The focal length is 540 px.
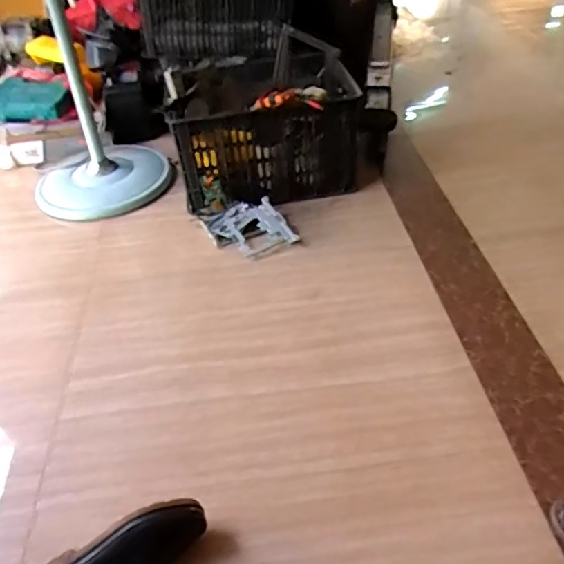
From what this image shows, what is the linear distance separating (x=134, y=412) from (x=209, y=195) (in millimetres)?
678

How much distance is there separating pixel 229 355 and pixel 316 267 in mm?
321

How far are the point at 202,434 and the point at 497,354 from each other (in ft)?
1.935

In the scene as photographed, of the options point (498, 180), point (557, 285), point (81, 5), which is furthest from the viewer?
point (81, 5)

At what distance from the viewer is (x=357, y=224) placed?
1.402m

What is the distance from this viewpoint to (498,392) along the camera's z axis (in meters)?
0.993

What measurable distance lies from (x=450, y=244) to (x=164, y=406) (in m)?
0.784

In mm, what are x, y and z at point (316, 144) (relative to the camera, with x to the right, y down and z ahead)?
(94, -372, 1452)

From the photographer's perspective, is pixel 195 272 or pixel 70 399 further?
pixel 195 272

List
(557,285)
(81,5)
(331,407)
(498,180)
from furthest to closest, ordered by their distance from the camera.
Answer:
(81,5), (498,180), (557,285), (331,407)

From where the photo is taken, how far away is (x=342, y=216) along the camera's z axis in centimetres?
144.4

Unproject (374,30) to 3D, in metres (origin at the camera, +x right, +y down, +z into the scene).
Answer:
(0.397, -1.076, 2.295)

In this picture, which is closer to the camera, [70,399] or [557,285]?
[70,399]

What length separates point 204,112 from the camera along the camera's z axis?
141.8 centimetres

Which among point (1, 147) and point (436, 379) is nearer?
point (436, 379)

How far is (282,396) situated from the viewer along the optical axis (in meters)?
1.022

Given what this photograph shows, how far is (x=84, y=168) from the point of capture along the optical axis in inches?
66.15

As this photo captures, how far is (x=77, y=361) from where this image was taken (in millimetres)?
1097

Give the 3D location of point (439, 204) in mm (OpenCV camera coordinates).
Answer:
(425, -208, 1452)

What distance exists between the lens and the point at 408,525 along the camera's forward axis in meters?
0.825

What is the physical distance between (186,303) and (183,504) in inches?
19.96

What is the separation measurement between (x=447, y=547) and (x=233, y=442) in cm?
38.1

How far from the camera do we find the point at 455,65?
2.354 meters
